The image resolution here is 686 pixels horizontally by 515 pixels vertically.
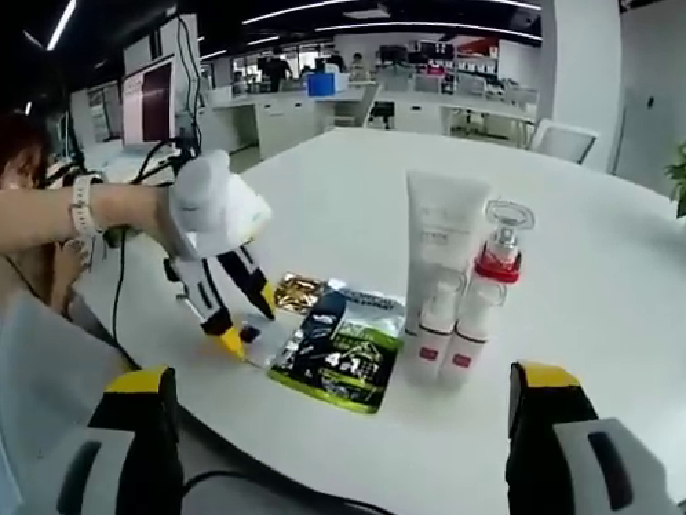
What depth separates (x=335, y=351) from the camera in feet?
0.957

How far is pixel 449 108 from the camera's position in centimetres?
212.8

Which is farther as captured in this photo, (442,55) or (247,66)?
(247,66)

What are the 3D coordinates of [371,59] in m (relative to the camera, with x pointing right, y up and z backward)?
(0.535, 3.678, -4.507)

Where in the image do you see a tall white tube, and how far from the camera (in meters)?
[442,233], 0.201 meters

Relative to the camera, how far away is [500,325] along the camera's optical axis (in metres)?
0.300

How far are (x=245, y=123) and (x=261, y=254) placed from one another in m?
3.683

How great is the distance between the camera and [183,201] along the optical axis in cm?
17.4

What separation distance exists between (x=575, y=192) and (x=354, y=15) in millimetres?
5293

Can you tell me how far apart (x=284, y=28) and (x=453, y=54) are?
3.248 m

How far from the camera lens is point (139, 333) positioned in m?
0.309

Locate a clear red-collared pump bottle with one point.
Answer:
(495, 254)

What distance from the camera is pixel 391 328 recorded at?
314mm

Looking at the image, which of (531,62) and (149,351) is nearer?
(149,351)

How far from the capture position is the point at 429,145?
3.032 feet

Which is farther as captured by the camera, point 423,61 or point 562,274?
point 423,61

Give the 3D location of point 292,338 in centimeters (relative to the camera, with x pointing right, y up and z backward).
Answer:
(-5.5, -8.9, -31.0)

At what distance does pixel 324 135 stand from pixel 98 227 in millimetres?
1050

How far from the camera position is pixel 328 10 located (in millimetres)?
3846
